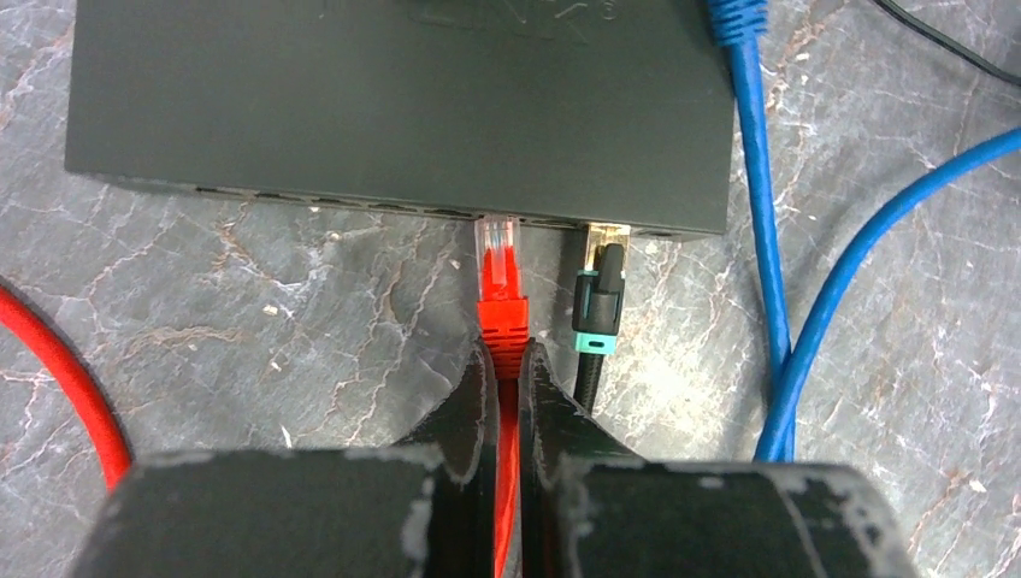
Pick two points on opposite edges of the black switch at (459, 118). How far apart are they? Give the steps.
Physical span ≈ 16.0 cm
Edge pixels: (68, 118), (733, 118)
Span in the image = 733 − 68 = 665 px
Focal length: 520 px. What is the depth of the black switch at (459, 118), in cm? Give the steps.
Depth = focal length × physical span / span in the image = 520 × 16.0 / 665 = 12.5 cm
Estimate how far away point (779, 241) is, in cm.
16.3
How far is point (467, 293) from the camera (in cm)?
15.3
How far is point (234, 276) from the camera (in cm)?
14.5
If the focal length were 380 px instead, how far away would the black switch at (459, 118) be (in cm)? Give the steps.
Depth = focal length × physical span / span in the image = 380 × 16.0 / 665 = 9.1 cm
